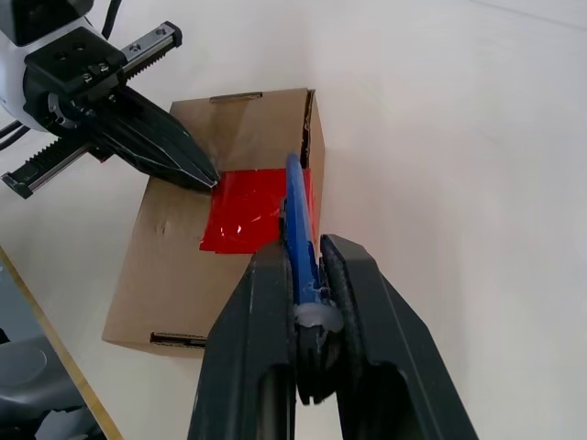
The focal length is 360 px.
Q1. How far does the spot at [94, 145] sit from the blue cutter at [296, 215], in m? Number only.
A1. 0.131

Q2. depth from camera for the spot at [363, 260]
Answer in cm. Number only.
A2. 7.7

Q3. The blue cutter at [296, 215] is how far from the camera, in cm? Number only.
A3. 9.6

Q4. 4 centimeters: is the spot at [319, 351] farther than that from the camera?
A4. yep

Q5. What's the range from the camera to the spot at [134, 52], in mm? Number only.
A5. 177

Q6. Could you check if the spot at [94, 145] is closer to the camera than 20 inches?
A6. yep

